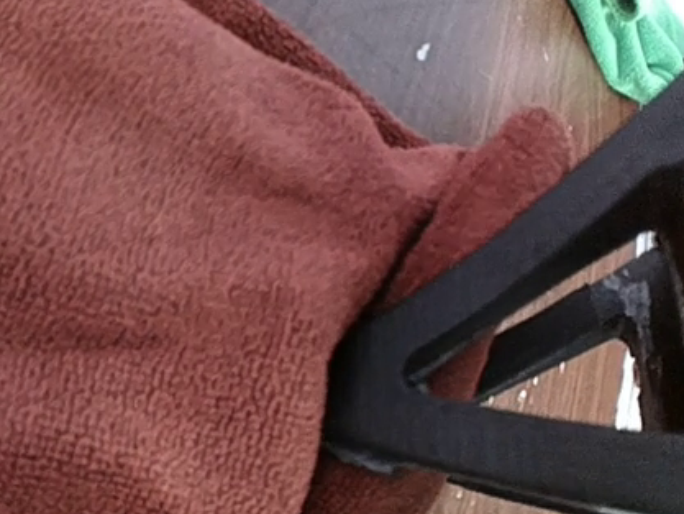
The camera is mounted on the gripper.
- Please report how much more distance separates the camera from the spot at pixel column 364, row 189 than from the spot at pixel column 115, row 0.
- about 0.027 meters
- What's the z-distance of the spot at pixel column 210, row 506 from the camera?
- about 0.068 meters
- Please report the distance between the lens and the spot at pixel column 118, row 150.
- about 0.068 meters
- is the spot at pixel column 261, row 434 further away than 0.17 meters from cam
(Y/N)
- N
